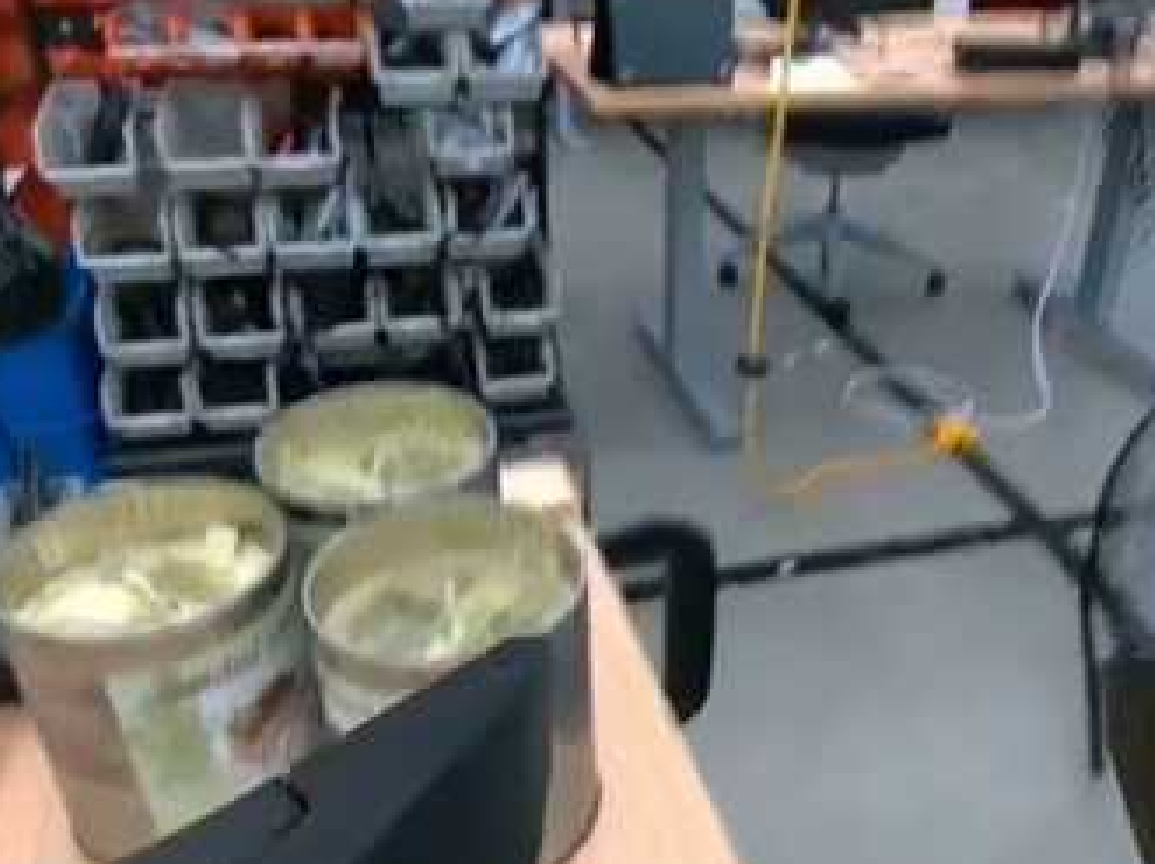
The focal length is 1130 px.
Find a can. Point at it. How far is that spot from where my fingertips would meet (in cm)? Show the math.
Where the fingertips would meet: pixel (829, 676), depth ≈ 10.9 cm
Can: pixel (169, 708), depth ≈ 29.4 cm
Ahead = object depth − fingertip depth = 29.4 − 10.9 = 18.5 cm
Right of the fingertips ≈ -15.5 cm
Down from the fingertips ≈ 4.0 cm
Total distance = √(ahead² + right² + down²) = √(18.5² + (-15.5)² + 4.0²) = 24.5 cm
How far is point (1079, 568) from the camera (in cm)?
222.0
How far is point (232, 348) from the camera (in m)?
2.18
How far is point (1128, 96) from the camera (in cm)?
246.1
